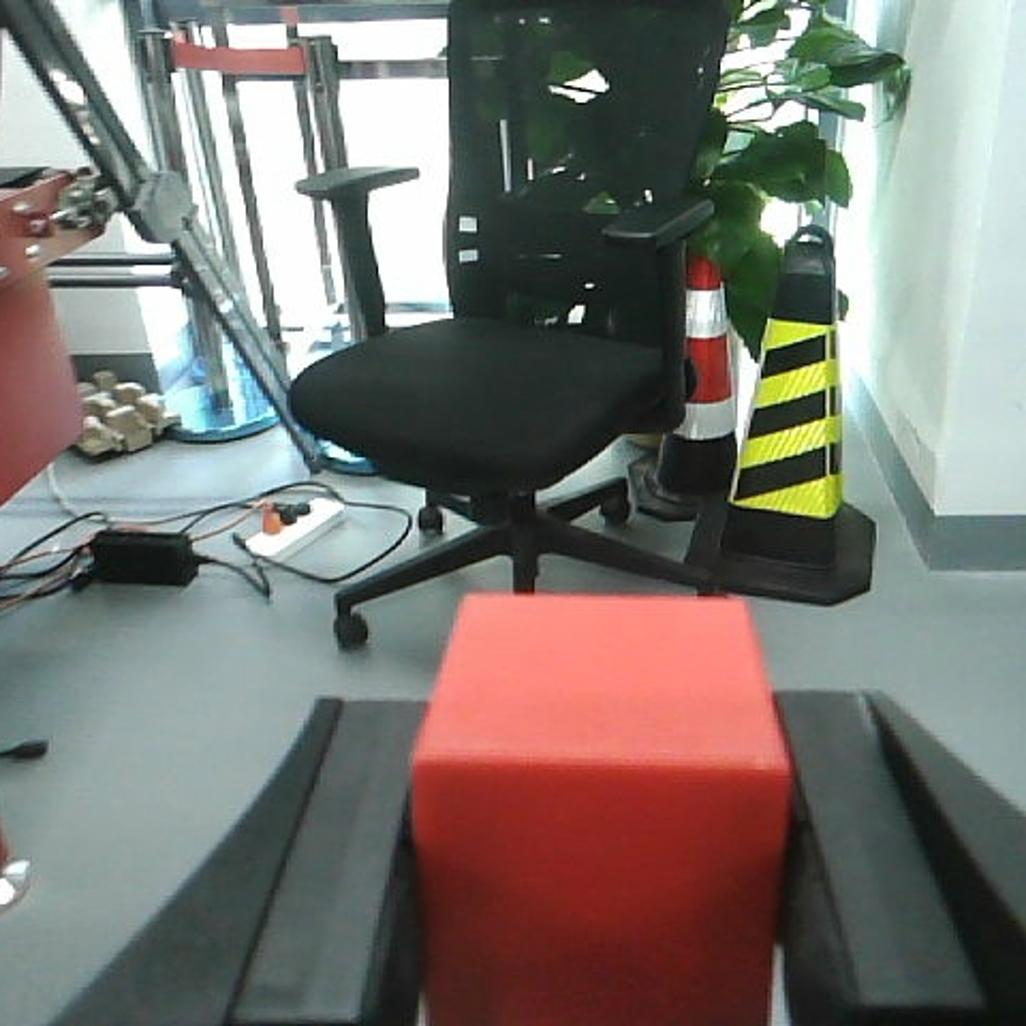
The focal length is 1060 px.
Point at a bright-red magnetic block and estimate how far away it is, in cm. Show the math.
Location: (603, 774)
Edges: (413, 810), (789, 810)
Apparent size = 789 - 413 = 376 px
Physical size: about 2.9 cm
Depth = focal length * physical size / apparent size = 1060 * 2.9 / 376 = 8.2 cm
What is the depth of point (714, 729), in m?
0.09
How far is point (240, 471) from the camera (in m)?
2.34
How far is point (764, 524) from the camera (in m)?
1.82
